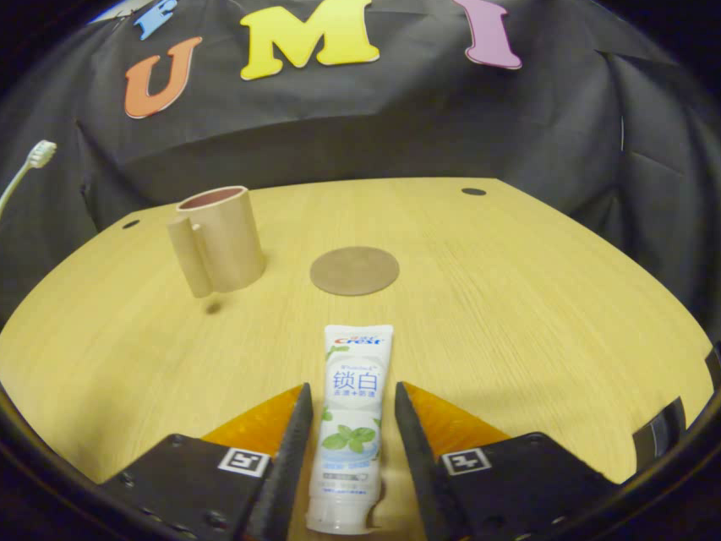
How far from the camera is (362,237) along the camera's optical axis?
13.00 inches

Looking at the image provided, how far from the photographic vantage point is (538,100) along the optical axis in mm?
413

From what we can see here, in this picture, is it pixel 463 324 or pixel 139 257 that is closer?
pixel 463 324

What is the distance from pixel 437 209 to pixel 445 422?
381 mm

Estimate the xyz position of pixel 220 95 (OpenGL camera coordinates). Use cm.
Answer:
(-36.6, 51.3, -49.2)

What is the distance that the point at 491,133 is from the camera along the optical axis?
1.674 ft

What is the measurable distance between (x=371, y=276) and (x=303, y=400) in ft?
0.503

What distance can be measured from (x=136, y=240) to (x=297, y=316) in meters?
0.454

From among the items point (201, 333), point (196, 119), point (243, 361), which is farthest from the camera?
point (196, 119)

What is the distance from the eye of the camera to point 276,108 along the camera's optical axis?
1.702ft

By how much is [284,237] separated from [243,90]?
522mm

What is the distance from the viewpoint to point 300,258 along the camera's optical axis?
29.3 cm

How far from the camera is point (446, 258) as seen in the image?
27.9 centimetres

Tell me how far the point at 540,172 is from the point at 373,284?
60.5 cm

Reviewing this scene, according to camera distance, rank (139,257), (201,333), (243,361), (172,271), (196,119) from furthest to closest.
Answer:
(196,119), (139,257), (172,271), (201,333), (243,361)

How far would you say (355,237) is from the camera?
1.087ft

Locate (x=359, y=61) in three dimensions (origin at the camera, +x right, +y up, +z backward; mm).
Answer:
(-1, 539, -440)

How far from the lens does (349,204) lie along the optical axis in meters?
0.455

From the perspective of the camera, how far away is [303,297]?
23.0cm

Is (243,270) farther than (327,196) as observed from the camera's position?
No

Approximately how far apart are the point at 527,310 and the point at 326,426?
184mm

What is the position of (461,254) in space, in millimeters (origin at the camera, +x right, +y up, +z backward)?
(111, 20, -284)

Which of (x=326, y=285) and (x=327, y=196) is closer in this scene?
(x=326, y=285)
